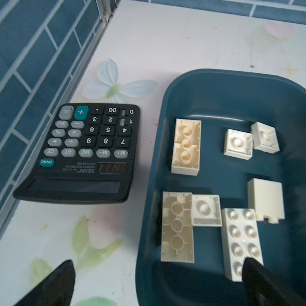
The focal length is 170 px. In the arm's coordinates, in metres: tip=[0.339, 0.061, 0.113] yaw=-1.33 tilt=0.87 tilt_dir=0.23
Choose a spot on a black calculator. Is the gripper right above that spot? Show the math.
Black calculator: pixel (89, 151)
Where the gripper would land: (158, 251)
Offset right in the image ≈ -0.082 m
Offset up in the image ≈ 0.103 m
Image right, in the arm's axes = (cos(yaw), sin(yaw)) = (cos(-1.33), sin(-1.33)) = (0.238, -0.971)
Image up, in the arm's axes = (-sin(yaw), cos(yaw)) = (0.971, 0.238)
Move = offset right · image right + offset up · image up = -0.082 · (0.238, -0.971) + 0.103 · (0.971, 0.238) = (0.080, 0.104) m
Goal = tip + move = (0.339, 0.061) + (0.080, 0.104) = (0.419, 0.165) m
Length of the move = √(0.080² + 0.104²) = 0.131 m
Lined up (within 0.02 m)? 0.131 ≥ 0.02, so no
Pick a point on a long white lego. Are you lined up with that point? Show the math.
Long white lego: pixel (242, 239)
Where the gripper would land: (158, 251)
Offset right in the image ≈ 0.084 m
Offset up in the image ≈ 0.011 m
Image right, in the arm's axes = (cos(yaw), sin(yaw)) = (cos(-1.33), sin(-1.33)) = (0.238, -0.971)
Image up, in the arm's axes = (-sin(yaw), cos(yaw)) = (0.971, 0.238)
Move = offset right · image right + offset up · image up = 0.084 · (0.238, -0.971) + 0.011 · (0.971, 0.238) = (0.031, -0.079) m
Goal = tip + move = (0.339, 0.061) + (0.031, -0.079) = (0.370, -0.018) m
Length of the move = √(0.031² + (-0.079)²) = 0.085 m
Lined up (within 0.02 m)? 0.085 ≥ 0.02, so no
